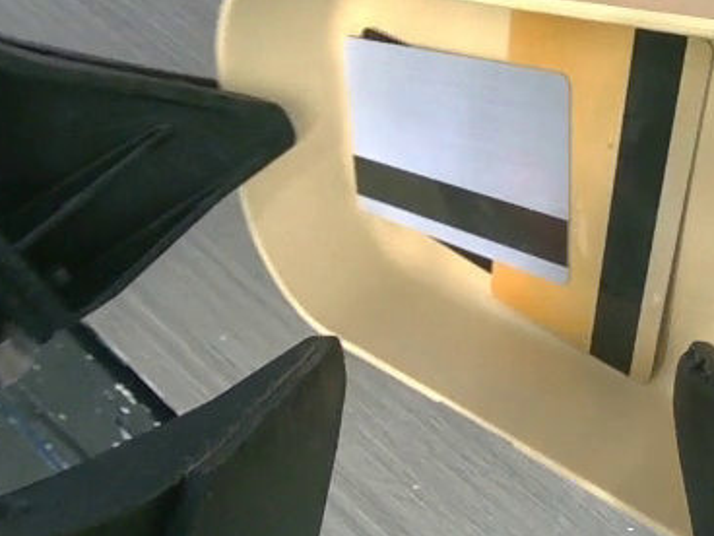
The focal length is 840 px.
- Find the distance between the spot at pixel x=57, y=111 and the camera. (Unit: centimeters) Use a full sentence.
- From where the picture was taken, the spot at pixel x=57, y=111 is about 20.9 centimeters away.
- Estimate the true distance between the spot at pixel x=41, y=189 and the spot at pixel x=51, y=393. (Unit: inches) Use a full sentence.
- The spot at pixel x=41, y=189 and the spot at pixel x=51, y=393 sit about 11.0 inches from each other.
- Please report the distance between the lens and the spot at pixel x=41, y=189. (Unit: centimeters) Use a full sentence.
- The range from the camera to the spot at pixel x=41, y=189 is 21.3 centimeters.
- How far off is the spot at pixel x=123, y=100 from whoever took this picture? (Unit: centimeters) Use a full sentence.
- From the lens, the spot at pixel x=123, y=100 is about 21.7 centimeters away.
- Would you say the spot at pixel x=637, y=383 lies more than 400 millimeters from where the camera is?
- no
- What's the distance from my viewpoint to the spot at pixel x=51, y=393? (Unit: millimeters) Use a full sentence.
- Seen from the camera, the spot at pixel x=51, y=393 lies at a depth of 467 millimeters.
